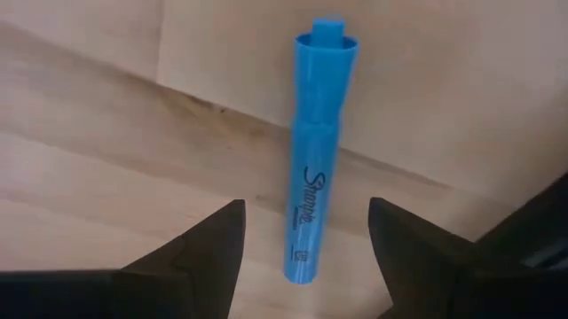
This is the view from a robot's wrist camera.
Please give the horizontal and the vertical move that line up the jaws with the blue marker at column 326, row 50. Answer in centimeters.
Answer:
0.2 to the right, then 5.7 up
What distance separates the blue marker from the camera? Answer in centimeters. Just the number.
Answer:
8.1
